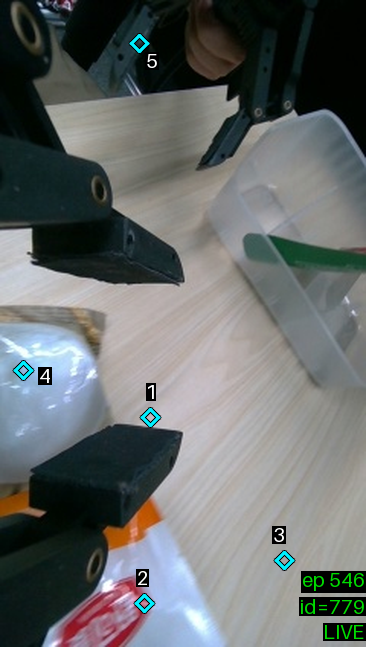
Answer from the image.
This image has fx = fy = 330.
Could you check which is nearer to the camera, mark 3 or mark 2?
mark 2
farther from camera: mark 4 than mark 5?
no
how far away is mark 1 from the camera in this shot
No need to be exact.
23 cm
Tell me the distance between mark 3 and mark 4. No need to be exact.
24 cm
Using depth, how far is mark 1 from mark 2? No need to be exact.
10 cm
